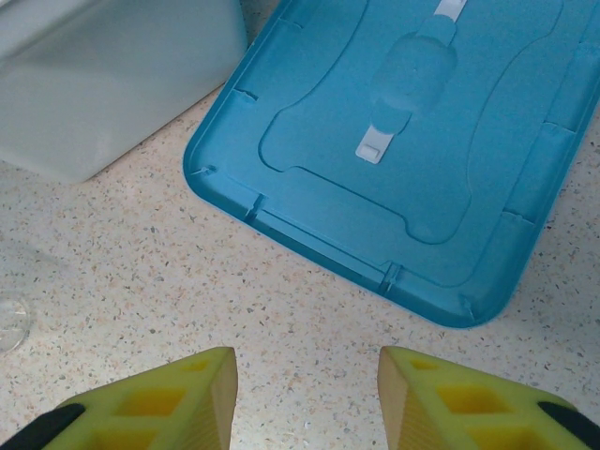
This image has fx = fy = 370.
Were the photo reflected across its horizontal midline, where would the bin at <104, 84> end up, right or left?
left
If this photo were mirrored side-to-side, on which side of centre would the lid be: left or right?
left
In the unaltered camera image, is the lid to the left or right of the gripper?
right
